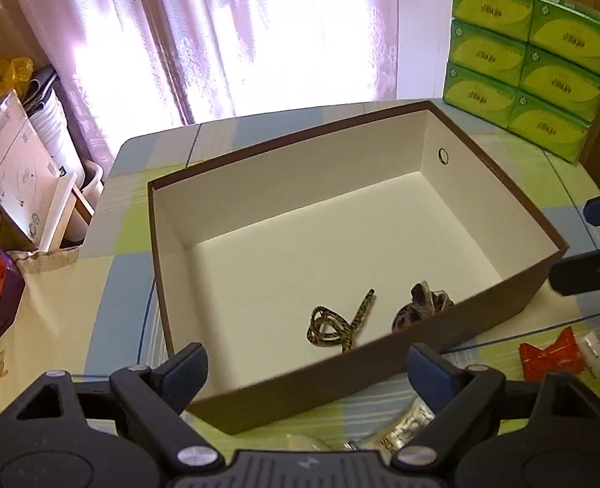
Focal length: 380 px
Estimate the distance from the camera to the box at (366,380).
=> around 12.2 in
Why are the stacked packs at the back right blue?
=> They aren't blue, they're green and yellow.
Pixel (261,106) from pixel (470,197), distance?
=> around 50.6 in
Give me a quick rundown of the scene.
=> A large open box with a cream interior and brown rim sits on a plaid-covered table, with a dark patterned coiled item and a dark bunched item inside it. Green and yellow packs are stacked at the back right, and a few shiny wrapped items lie in front of the box. Behind the table, bright light comes through a pale lilac curtain.
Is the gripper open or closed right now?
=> Open, fingers apart.
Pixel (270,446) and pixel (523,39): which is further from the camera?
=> pixel (523,39)
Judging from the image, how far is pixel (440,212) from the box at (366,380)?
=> around 9.8 in
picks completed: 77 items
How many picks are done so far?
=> 77 items
